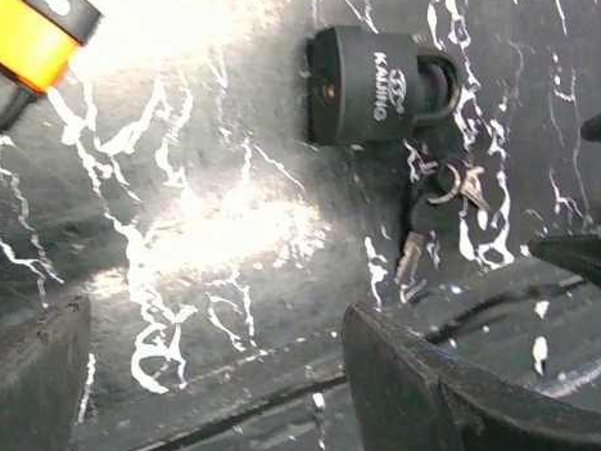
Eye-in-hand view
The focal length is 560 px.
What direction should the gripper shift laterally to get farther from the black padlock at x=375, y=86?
left

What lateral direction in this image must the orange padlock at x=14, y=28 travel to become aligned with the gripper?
right

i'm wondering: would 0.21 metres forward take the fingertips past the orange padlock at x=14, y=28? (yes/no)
yes

